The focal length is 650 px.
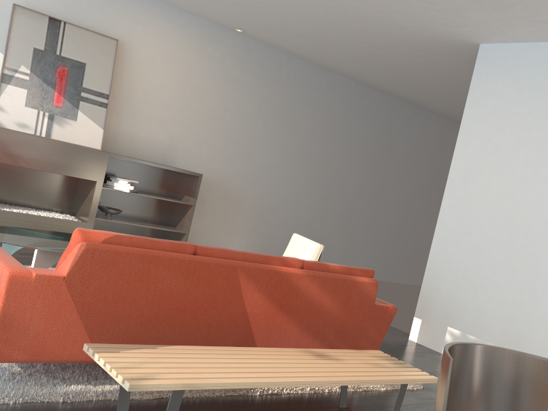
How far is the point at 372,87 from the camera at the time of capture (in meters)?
10.5

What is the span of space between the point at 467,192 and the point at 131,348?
4.31 meters

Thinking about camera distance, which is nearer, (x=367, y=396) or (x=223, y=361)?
(x=223, y=361)

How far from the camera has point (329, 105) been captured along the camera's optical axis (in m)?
10.1

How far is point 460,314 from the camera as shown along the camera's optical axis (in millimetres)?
6235

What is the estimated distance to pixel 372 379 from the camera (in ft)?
11.4

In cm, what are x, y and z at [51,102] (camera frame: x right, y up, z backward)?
(-247, 114, -728)

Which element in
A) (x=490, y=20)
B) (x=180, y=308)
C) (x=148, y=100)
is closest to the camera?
(x=180, y=308)

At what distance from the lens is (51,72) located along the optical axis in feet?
23.9

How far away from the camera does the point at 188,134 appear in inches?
342

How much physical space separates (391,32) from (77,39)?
140 inches

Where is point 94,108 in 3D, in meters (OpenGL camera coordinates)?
(-2.07, 1.13, -7.59)

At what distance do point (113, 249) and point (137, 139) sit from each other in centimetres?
539

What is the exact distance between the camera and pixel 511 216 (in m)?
5.96

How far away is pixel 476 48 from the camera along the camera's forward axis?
6.76 meters

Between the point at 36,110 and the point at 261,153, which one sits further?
the point at 261,153

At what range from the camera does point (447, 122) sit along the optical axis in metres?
11.8

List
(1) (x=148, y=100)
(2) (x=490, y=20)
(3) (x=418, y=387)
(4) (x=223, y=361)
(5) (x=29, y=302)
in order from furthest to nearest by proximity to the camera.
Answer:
(1) (x=148, y=100) > (2) (x=490, y=20) > (3) (x=418, y=387) > (4) (x=223, y=361) > (5) (x=29, y=302)

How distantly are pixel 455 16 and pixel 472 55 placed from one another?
131cm

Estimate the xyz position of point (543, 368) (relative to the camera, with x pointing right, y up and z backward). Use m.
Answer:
(0.75, -0.45, -1.77)

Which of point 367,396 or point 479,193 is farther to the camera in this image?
point 479,193

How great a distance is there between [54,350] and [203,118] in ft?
19.6

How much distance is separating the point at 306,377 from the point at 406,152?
8.54 m
